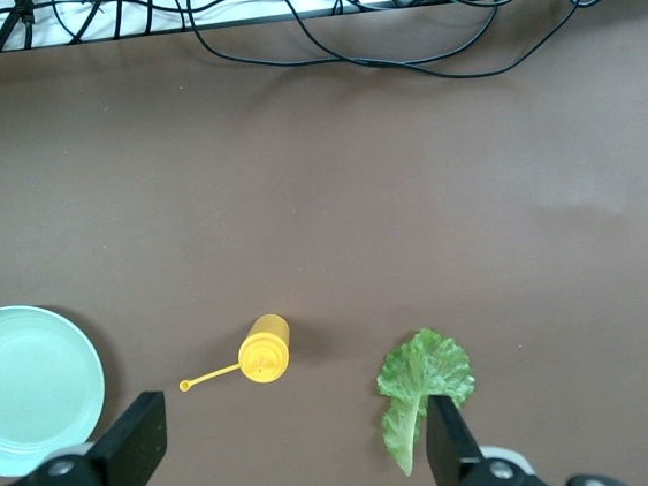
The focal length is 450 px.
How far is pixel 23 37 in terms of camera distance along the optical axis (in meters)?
0.556

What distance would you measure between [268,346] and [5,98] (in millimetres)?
465

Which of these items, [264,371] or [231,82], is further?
[231,82]

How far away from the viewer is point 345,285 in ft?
1.875

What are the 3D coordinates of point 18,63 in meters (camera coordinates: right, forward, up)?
(-0.382, 0.558, 0.225)

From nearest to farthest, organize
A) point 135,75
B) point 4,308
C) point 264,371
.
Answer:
point 264,371 < point 4,308 < point 135,75

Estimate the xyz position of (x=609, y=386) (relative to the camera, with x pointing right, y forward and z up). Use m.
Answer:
(0.382, 0.585, -0.192)

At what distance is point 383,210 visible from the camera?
0.576 meters

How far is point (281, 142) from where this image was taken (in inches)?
22.50

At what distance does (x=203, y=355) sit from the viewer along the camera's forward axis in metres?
0.561

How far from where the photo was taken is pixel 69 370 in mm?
545

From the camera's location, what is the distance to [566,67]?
593mm

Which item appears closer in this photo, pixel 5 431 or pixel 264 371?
pixel 264 371

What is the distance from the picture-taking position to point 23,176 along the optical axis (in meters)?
0.555

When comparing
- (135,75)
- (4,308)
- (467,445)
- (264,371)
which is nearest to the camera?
(467,445)

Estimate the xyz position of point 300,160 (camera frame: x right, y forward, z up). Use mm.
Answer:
(-29, 572, 105)

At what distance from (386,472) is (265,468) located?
0.508ft

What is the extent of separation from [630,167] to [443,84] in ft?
0.916

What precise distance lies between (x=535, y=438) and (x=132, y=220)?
1.944 feet

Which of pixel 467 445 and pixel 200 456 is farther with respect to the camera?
pixel 200 456

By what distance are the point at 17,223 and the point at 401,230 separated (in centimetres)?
48.1

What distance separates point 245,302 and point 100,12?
41.1 centimetres

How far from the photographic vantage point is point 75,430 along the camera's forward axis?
53.9 centimetres
